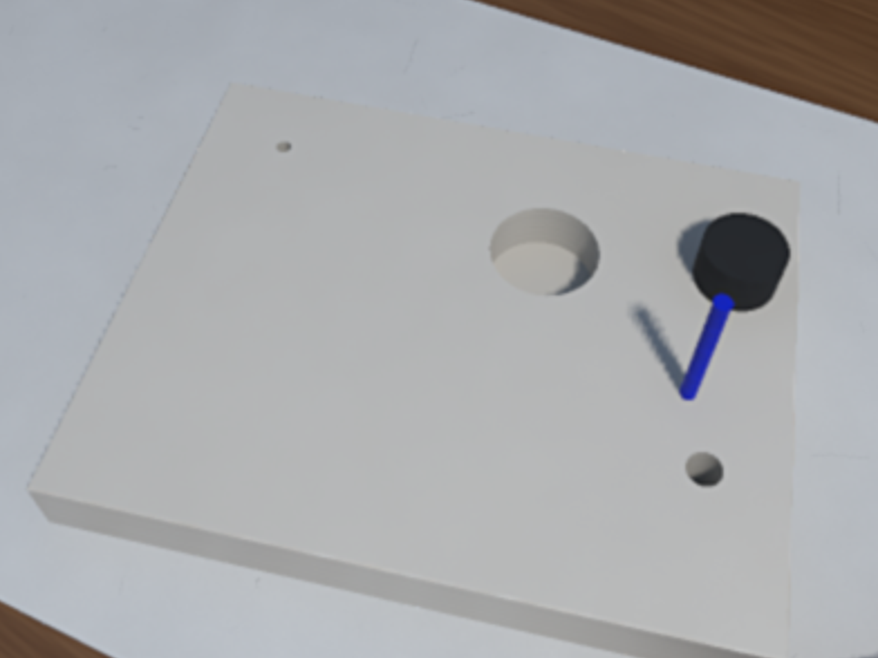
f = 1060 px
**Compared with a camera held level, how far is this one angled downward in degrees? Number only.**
57

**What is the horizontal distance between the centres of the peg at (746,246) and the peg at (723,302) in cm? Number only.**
4.1

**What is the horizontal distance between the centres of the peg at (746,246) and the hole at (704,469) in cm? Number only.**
6.0

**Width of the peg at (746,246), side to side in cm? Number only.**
2.3

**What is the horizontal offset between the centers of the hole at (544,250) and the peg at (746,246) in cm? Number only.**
5.3

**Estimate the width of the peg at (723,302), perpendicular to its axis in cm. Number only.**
0.5

